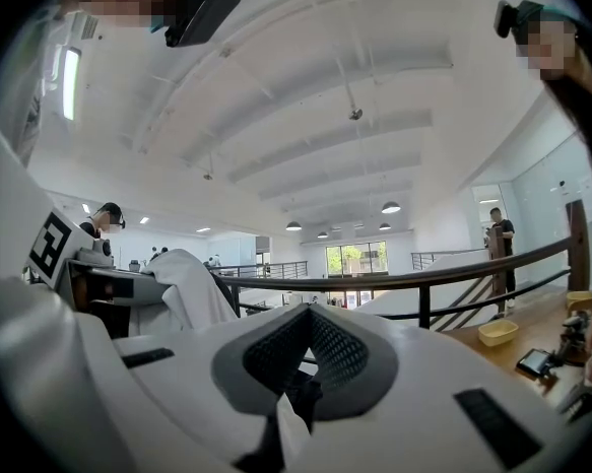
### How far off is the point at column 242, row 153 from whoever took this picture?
3.289 meters

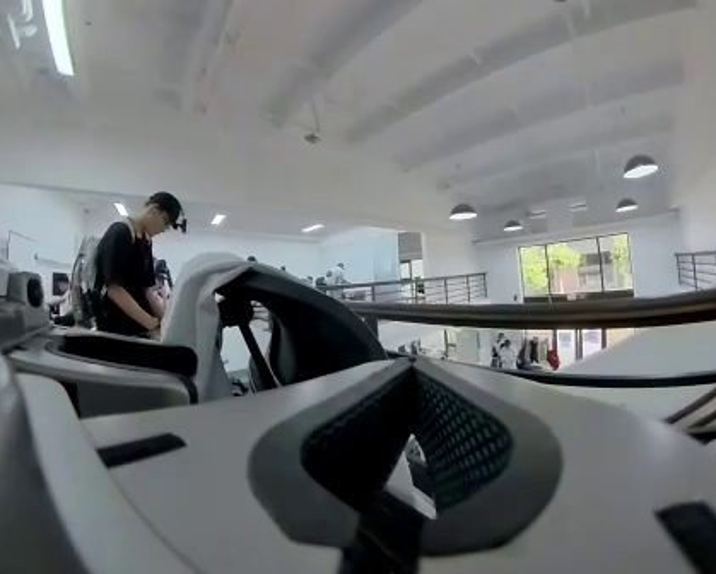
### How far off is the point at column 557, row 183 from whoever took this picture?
4.077 meters

